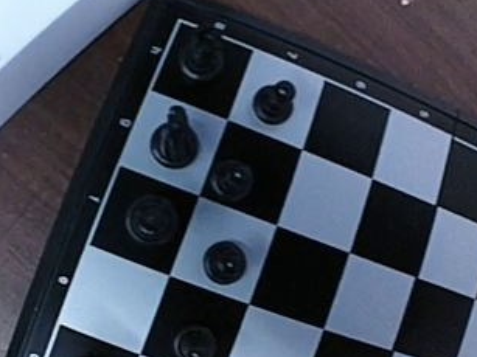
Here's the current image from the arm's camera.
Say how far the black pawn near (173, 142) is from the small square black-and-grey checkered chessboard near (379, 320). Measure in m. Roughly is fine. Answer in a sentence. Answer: The estimated distance from the small square black-and-grey checkered chessboard near (379, 320) to the black pawn near (173, 142) is 0.11m.
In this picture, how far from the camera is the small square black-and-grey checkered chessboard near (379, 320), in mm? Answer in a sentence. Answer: The distance from the camera to the small square black-and-grey checkered chessboard near (379, 320) is 197mm.
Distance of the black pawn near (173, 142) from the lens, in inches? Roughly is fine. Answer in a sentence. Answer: The estimated depth of the black pawn near (173, 142) from the camera is 7in.
